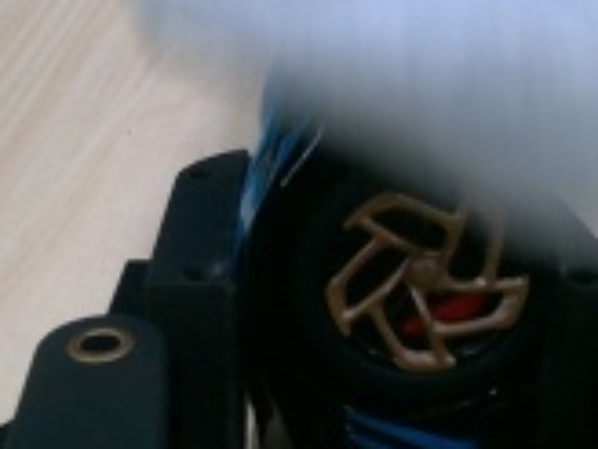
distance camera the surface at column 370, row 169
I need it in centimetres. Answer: 8.1 centimetres.
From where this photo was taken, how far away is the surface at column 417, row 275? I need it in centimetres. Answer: 8.1 centimetres.
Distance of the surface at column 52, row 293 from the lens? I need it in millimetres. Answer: 208 millimetres.
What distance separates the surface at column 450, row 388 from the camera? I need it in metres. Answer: 0.081 metres.
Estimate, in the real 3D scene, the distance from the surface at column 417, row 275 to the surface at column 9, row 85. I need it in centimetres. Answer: 20.3 centimetres.
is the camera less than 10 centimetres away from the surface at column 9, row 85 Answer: No.
